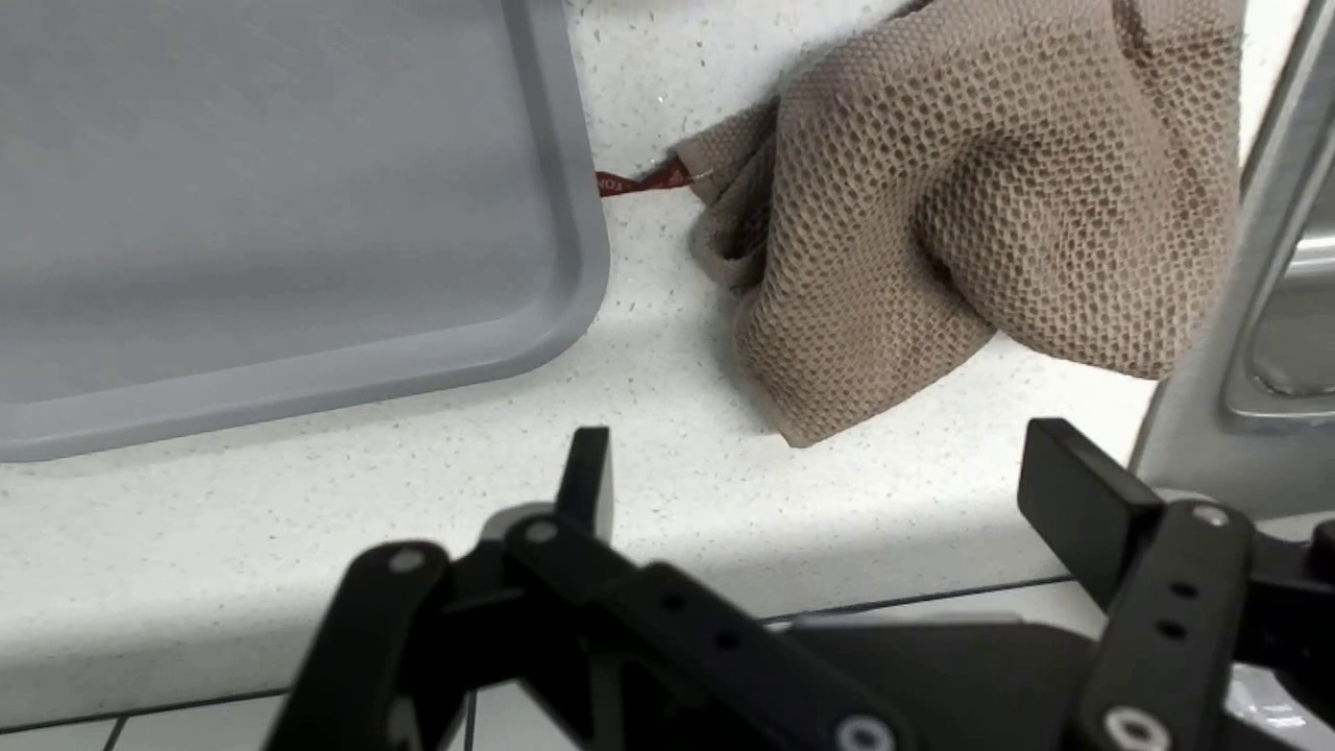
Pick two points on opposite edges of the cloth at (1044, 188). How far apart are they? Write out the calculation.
Real size: about 20.8 cm
Endpoints: (712, 252), (1237, 151)
Apparent size = sqrt((1237 - 712)^2 + (252 - 151)^2) = 535 px
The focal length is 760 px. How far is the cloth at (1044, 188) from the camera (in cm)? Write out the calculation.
Distance = focal length * real size / apparent size = 760 * 20.8 / 535 = 29.5 cm
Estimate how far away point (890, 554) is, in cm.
46.0
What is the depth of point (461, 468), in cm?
37.8
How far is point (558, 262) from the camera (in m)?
0.315
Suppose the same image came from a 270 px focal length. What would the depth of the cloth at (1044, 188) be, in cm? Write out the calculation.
Distance = focal length * real size / apparent size = 270 * 20.8 / 535 = 10.5 cm
